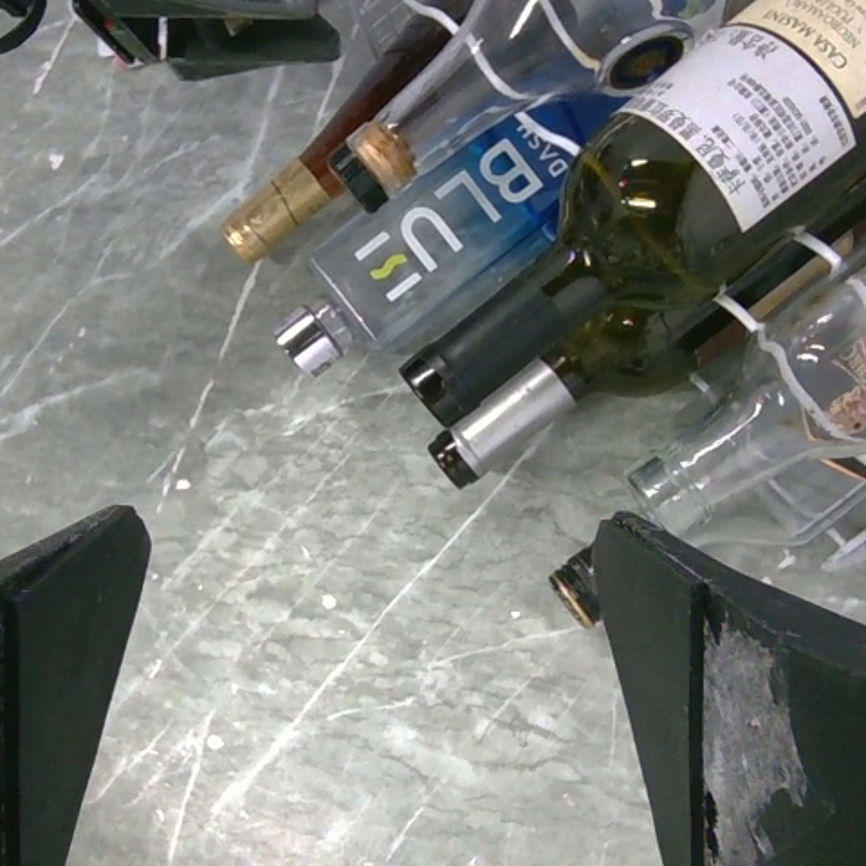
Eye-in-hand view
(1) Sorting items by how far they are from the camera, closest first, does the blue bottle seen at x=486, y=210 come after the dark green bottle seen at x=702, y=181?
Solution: yes
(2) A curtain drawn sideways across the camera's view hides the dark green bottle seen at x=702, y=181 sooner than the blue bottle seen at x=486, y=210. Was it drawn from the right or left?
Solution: right
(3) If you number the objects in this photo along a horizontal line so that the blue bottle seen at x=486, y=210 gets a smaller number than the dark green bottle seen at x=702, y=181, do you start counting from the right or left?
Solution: left
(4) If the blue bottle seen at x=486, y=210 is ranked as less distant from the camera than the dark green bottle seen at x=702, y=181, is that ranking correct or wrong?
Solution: wrong
